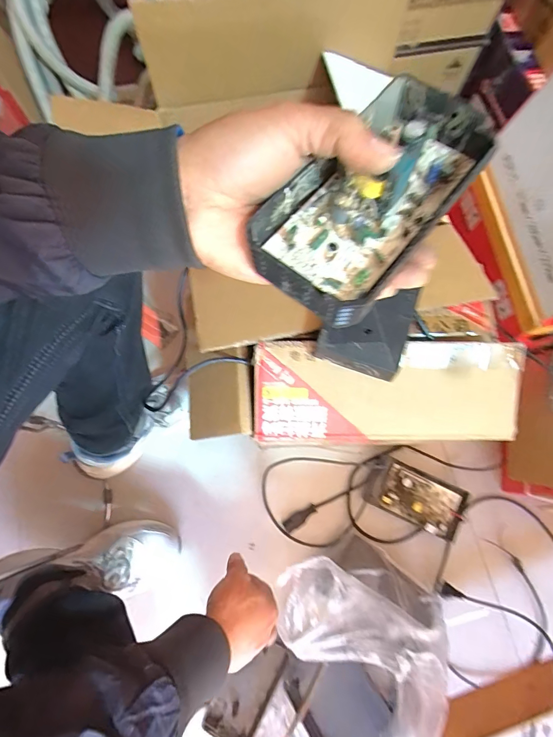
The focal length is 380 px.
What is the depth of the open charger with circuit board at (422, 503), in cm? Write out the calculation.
Edge pixels: (367, 475), (461, 518)
True size ≈ 18.6 cm
Size in pixels = √((461 - 367)² + (518 - 475)²) = 103 px
Distance from the camera = focal length × true size / size in pixels = 380 × 18.6 / 103 = 68.6 cm
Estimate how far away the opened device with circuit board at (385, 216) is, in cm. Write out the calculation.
Edge pixels: (447, 93), (285, 294)
True size ≈ 15.7 cm
Size in pixels = √((447 - 285)² + (294 - 93)²) = 258 px
Distance from the camera = focal length × true size / size in pixels = 380 × 15.7 / 258 = 23.1 cm
